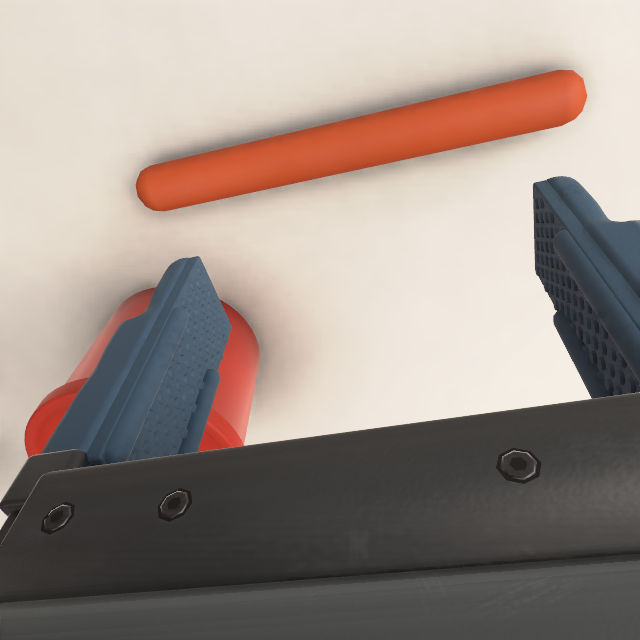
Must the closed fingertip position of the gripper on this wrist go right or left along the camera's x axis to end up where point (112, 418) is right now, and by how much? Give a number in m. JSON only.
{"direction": "left", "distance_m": 0.055}

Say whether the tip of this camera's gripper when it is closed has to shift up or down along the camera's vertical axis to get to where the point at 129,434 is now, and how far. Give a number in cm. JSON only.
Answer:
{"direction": "down", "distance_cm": 3.9}

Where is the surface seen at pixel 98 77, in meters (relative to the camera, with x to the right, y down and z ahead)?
(-0.097, -0.106, 0.224)

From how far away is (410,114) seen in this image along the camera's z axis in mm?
210

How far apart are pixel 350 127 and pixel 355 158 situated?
0.041 ft

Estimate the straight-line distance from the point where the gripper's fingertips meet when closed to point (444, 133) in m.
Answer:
0.090

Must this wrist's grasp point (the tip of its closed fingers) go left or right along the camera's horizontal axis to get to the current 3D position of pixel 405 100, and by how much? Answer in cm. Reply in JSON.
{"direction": "right", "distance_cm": 2.4}

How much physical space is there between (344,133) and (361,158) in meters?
0.012

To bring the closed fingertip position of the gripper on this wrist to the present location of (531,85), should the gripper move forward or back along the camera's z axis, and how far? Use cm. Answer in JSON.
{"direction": "forward", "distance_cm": 4.9}

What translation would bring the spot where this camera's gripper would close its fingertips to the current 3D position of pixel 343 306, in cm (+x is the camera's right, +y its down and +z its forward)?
(0.0, 0.9, 13.9)

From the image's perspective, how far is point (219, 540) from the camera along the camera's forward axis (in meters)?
0.061

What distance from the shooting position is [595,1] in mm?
198

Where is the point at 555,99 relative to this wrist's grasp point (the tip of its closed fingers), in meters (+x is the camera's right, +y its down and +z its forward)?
(0.079, -0.069, 0.048)

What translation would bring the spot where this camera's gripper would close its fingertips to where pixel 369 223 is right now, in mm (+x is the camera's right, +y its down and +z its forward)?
(12, -32, 107)

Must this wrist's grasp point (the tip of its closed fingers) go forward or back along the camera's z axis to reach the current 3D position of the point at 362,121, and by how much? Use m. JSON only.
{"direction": "forward", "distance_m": 0.063}

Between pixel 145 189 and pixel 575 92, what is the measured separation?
184 mm

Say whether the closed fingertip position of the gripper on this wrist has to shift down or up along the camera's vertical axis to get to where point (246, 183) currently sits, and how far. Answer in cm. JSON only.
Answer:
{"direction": "up", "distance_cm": 4.4}

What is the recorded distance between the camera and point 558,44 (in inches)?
8.15

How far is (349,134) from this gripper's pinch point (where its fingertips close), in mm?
87

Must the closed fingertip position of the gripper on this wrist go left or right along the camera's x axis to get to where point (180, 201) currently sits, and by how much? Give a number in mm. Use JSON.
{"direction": "left", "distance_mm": 78}
